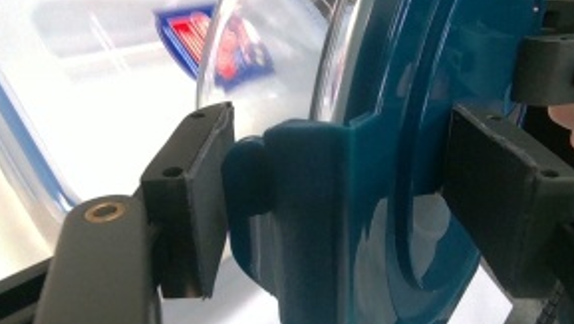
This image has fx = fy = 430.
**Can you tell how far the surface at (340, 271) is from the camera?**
90 mm

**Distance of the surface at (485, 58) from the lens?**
121 mm

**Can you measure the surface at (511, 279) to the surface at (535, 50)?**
88 mm

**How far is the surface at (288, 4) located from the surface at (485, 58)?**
59 mm

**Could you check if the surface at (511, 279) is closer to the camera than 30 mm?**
No

